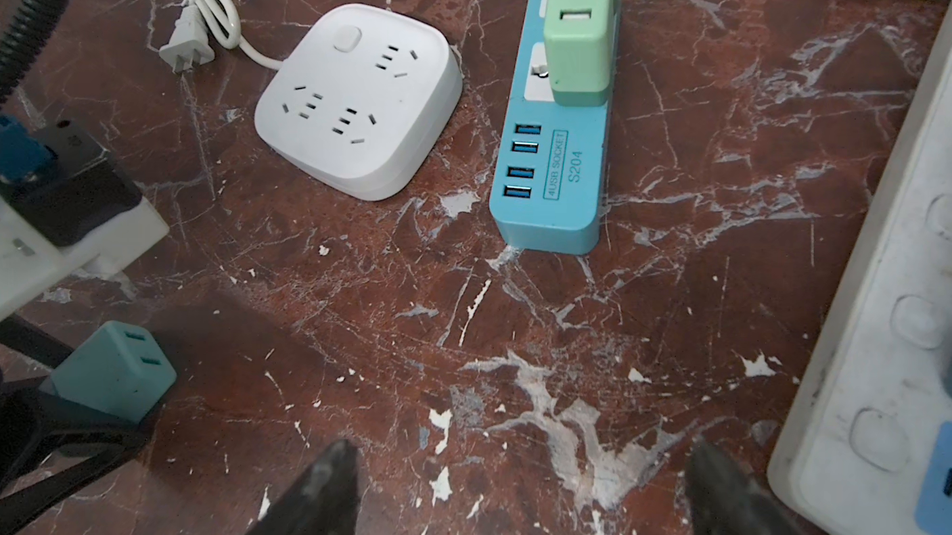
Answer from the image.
Q: If the gripper traveled in a straight line from the camera to each object, which trip would be longer, the white square power strip @ (873, 407) or the white square socket?
A: the white square socket
Q: Placing cropped thumbnails of the blue power strip @ (549, 182) and the white square socket side by side in their original left-to-right order, which would be at the right end, the blue power strip @ (549, 182) or the white square socket?
A: the blue power strip
Q: Suppose a fan blew on the plug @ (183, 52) from the side that faces the centre of the picture. Which way would it get pushed, right or left?
A: left
Q: In a photo editor, should I drag the white square power strip @ (873, 407) right or left to bring it horizontally closer to the white square socket?
A: left
Q: After exchanging the positions of the white square socket and the white square power strip @ (873, 407), would the camera see the white square power strip @ (873, 407) as the more distant of the two?
A: yes
Q: If the image were displayed upside down on a monitor, which of the plug or the blue power strip @ (549, 182) would a viewer see further down the screen?
A: the plug
